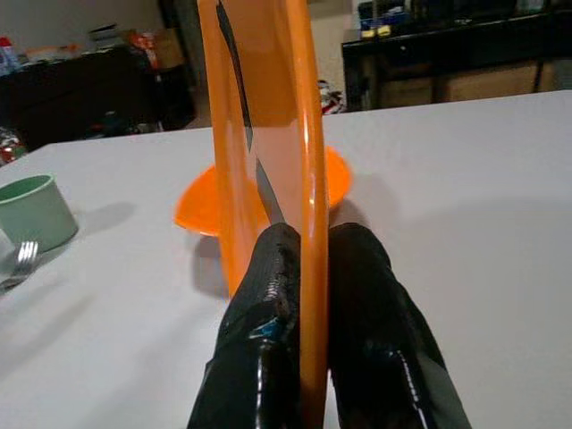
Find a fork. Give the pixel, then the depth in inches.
(x=21, y=260), 17.0 inches

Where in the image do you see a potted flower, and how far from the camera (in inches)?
I can't tell, because I don't see any potted flower.

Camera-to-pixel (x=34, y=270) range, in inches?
The depth is 16.5 inches.

